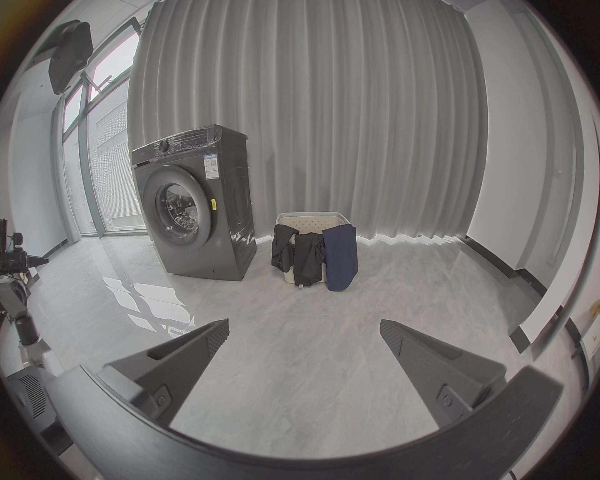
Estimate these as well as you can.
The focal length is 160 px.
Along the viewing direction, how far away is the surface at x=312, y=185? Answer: Approximately 119.4 centimeters.
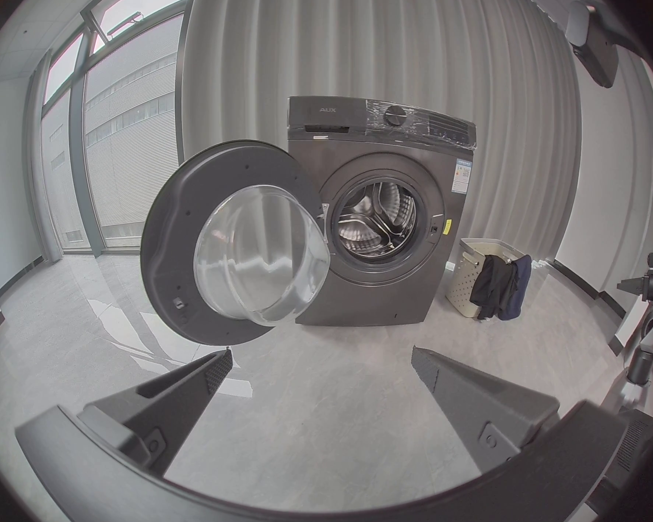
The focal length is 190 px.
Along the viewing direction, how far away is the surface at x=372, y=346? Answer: Approximately 74.2 centimeters.
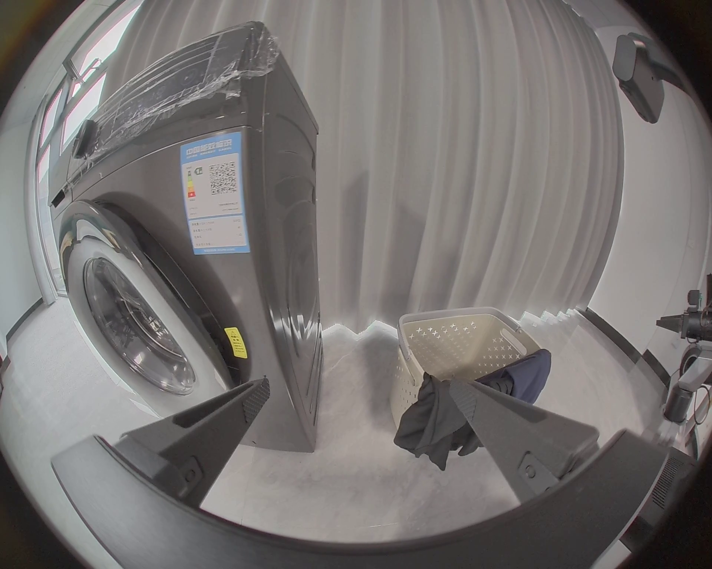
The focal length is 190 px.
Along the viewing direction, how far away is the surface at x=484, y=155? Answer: Approximately 56.7 centimeters.
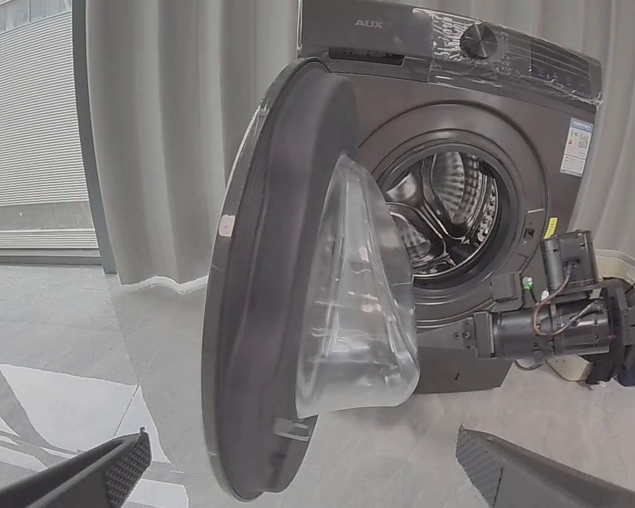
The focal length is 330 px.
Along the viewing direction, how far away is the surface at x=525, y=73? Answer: Approximately 48.2 centimeters.
